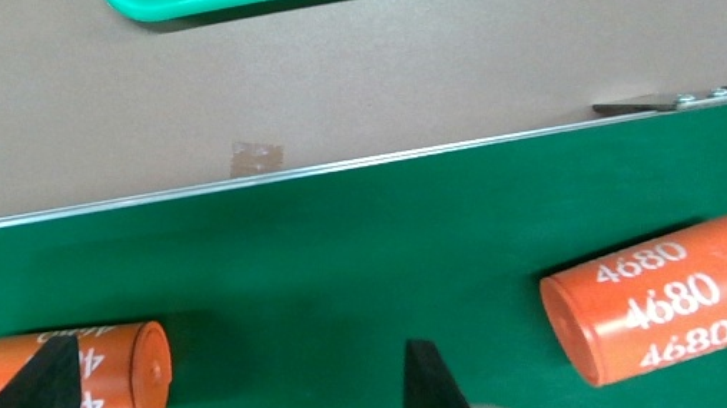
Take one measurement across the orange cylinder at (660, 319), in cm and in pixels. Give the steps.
True size ≈ 4.7 cm
Endpoints: (636, 247), (674, 362)
Size in the image = sqrt((674 - 636)^2 + (362 - 247)^2) = 121 px
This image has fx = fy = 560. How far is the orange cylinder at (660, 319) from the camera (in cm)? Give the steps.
Distance from the camera = focal length * true size / size in the image = 560 * 4.7 / 121 = 21.8 cm
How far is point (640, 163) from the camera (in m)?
0.240
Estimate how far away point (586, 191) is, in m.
0.242
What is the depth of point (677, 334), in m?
0.220
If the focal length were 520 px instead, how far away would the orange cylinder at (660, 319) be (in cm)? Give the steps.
Distance from the camera = focal length * true size / size in the image = 520 * 4.7 / 121 = 20.2 cm
